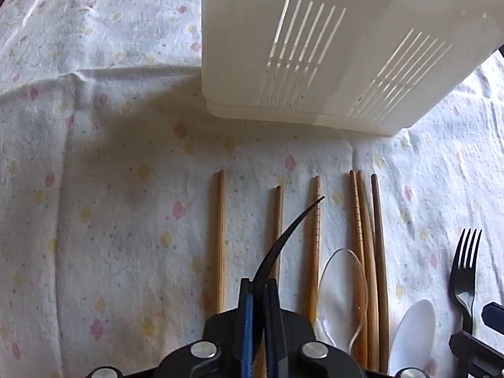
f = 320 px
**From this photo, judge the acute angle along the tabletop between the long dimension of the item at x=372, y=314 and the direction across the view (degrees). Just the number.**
90

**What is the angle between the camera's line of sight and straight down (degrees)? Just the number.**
21

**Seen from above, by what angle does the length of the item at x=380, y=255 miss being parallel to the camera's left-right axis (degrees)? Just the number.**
90

